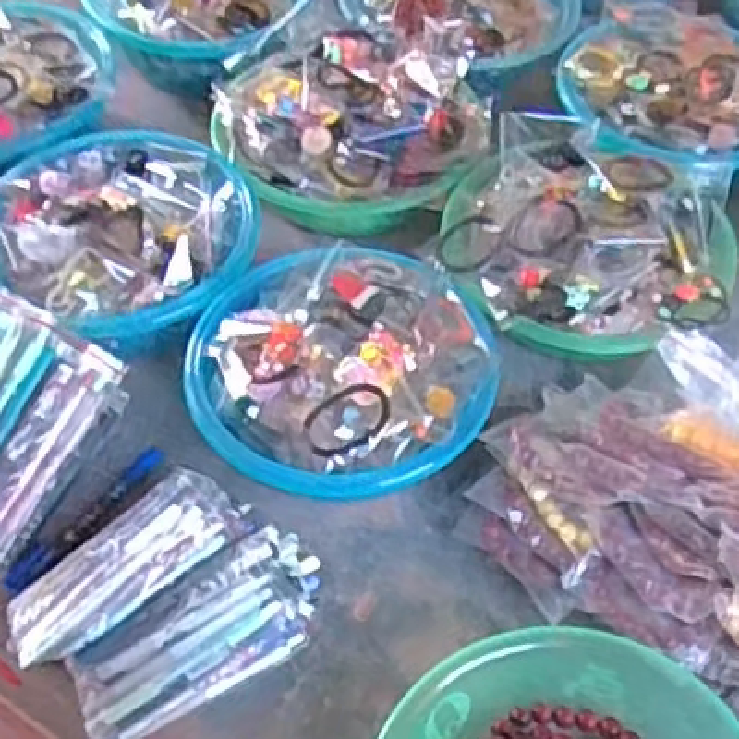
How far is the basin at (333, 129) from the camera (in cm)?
91.5
